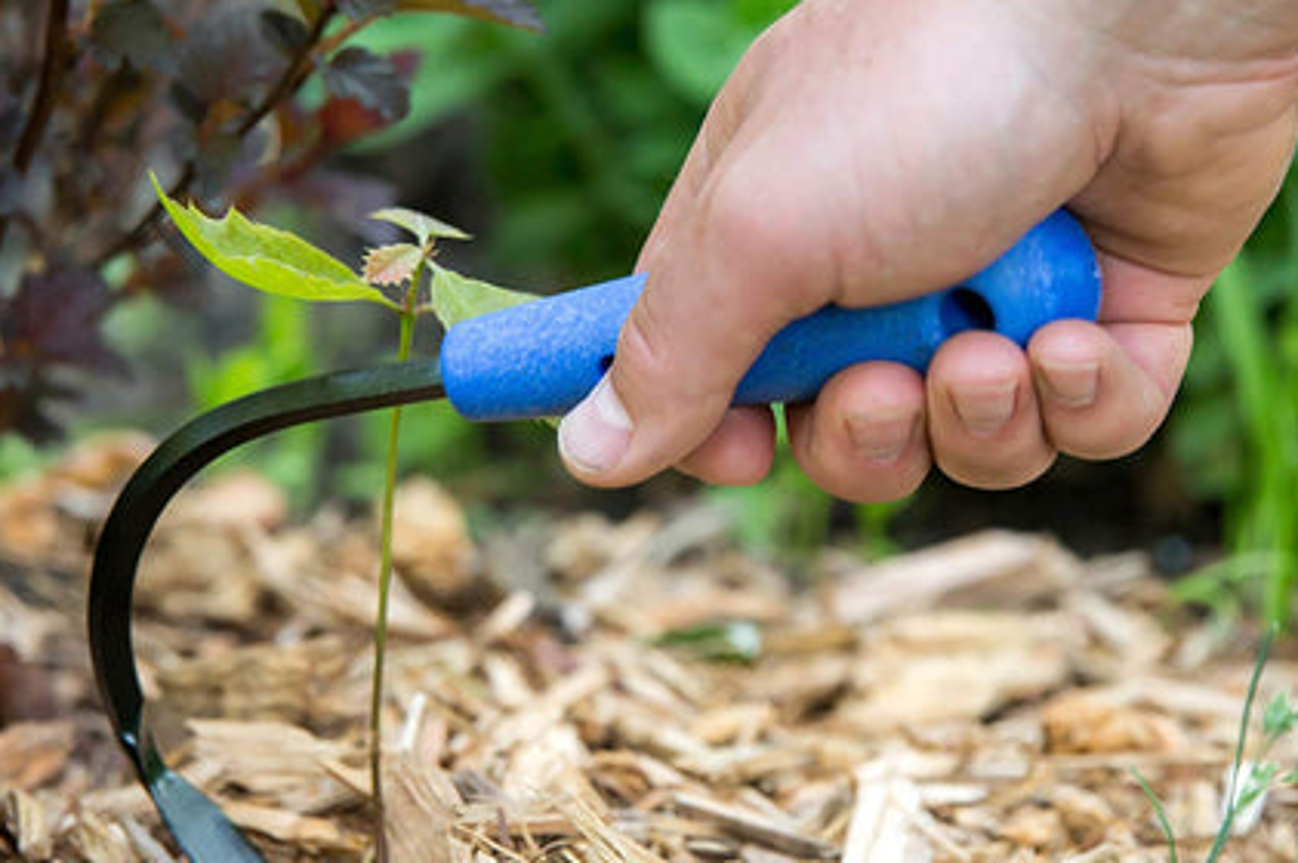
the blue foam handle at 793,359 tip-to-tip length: 12 centimetres.
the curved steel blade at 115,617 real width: 8 centimetres.
